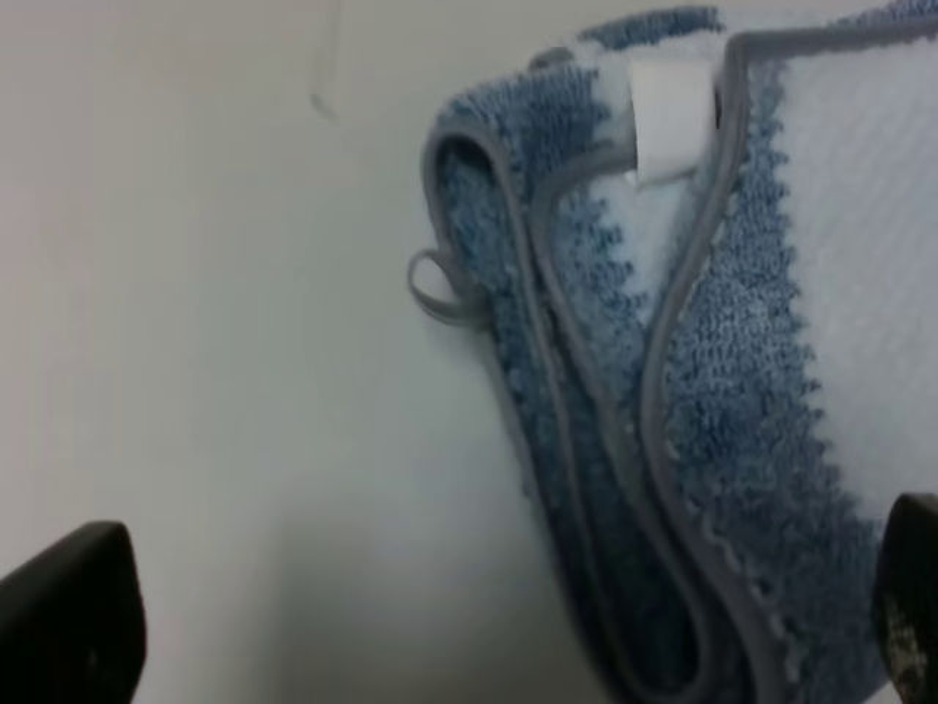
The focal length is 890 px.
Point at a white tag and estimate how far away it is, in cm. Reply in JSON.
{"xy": [669, 119], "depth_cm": 23.2}
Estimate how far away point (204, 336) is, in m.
0.226
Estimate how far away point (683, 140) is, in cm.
23.2
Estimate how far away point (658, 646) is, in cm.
22.5
